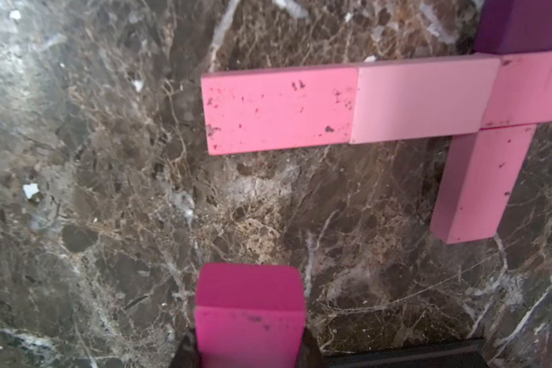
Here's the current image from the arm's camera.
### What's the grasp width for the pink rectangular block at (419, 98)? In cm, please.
3.2

